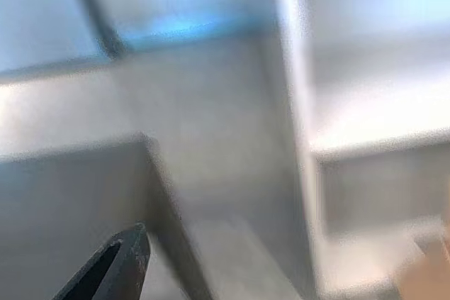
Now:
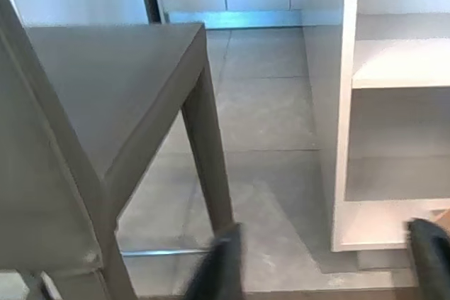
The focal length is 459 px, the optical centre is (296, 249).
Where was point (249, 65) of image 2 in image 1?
[209, 80]
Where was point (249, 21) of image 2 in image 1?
[203, 28]
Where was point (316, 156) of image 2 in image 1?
[291, 184]
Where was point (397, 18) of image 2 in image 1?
[352, 50]
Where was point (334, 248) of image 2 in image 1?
[321, 296]
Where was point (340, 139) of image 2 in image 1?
[310, 203]
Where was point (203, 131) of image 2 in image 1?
[169, 229]
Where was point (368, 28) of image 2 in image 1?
[323, 69]
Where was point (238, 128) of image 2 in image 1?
[208, 156]
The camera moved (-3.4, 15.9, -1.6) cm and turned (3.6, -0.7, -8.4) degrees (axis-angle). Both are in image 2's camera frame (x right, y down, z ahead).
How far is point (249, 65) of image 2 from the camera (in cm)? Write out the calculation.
Same point in image 1: (209, 80)
Lens distortion: small
Corrected for the turn = (209, 80) rotated by (-3.6, 0.7, 8.4) degrees = (239, 102)
Disparity in y = 102 − 65 = 37 px
Pixels from centre = 102 − 249 = -147 px
Depth = (focal length × move down − pixels from centre × move ahead) ÷ disparity = (459 × 15.9 − (-147) × (-1.6)) ÷ 37 = (7298.1 − 235.2) ÷ 37 = 7062.9 ÷ 37 = 190.9 cm
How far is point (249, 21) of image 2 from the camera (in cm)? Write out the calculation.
Same point in image 1: (203, 28)
Lens distortion: small
Corrected for the turn = (203, 28) rotated by (-3.6, 0.7, 8.4) degrees = (242, 52)
Disparity in y = 52 − 21 = 31 px
Pixels from centre = 52 − 249 = -197 px
Depth = (focal length × move down − pixels from centre × move ahead) ÷ disparity = (459 × 15.9 − (-197) × (-1.6)) ÷ 31 = (7298.1 − 315.2) ÷ 31 = 6982.9 ÷ 31 = 225.3 cm
